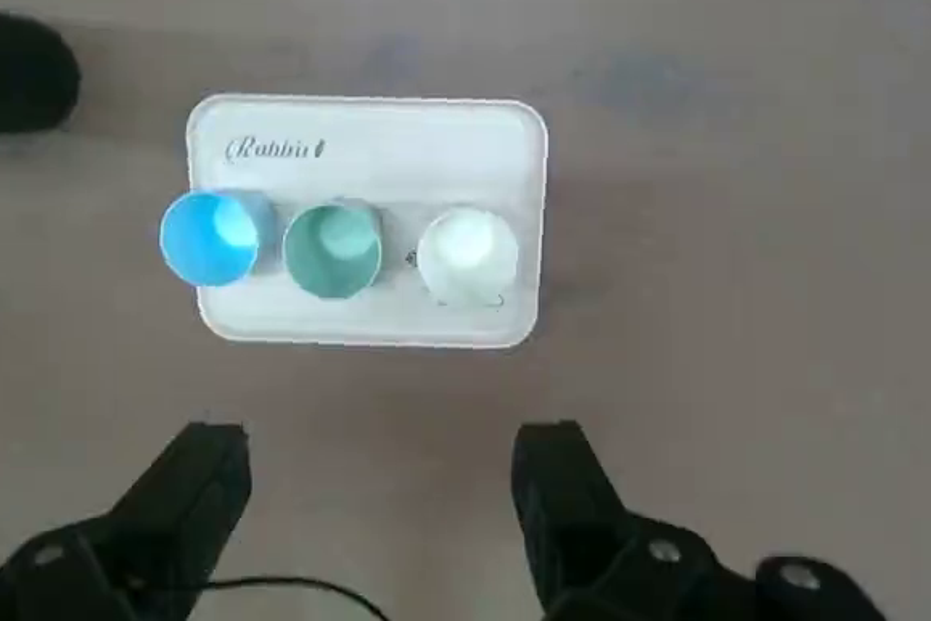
The estimated width of the white cup at pixel 468,254 is 9 cm.
The range from the camera to the blue cup at pixel 214,238 is 53 cm.
The green cup at pixel 333,248 is at a depth of 55 cm.
From the viewpoint of this photo, the white cup at pixel 468,254 is 56 cm away.
